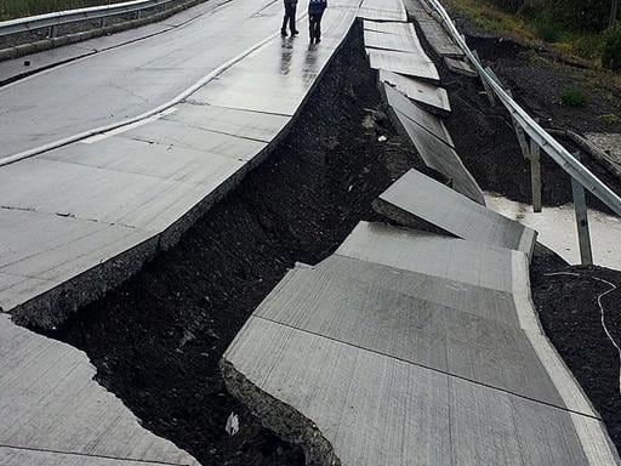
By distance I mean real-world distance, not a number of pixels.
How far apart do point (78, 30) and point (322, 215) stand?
1419 centimetres

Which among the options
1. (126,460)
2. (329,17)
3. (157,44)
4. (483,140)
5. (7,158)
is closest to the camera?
(126,460)

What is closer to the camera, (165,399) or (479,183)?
(165,399)

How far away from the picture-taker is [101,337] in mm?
5437

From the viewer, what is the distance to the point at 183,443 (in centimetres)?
446

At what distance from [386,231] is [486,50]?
23658 mm

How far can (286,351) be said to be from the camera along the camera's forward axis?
4.93 m

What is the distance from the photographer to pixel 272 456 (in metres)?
4.25

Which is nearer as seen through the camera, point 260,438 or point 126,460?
point 126,460

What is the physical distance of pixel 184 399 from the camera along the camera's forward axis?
5.07m

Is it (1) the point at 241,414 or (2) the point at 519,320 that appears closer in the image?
(1) the point at 241,414

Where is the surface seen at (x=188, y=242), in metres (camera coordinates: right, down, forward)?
(-1.03, 0.08, 7.36)

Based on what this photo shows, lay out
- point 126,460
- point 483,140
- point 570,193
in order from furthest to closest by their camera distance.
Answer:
point 483,140 > point 570,193 > point 126,460

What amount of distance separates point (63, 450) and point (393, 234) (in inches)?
201

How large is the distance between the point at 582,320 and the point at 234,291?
2829 millimetres

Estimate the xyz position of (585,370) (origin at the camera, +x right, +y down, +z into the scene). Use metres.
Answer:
(1.90, 0.95, 5.96)

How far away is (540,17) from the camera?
50.9 meters

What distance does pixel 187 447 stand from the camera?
443 centimetres

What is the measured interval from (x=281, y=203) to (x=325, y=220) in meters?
0.63

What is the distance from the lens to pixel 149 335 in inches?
228

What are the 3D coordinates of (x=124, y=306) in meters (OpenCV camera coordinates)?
(-1.27, 0.50, 5.91)

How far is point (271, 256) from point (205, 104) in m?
5.34

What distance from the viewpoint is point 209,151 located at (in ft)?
32.9
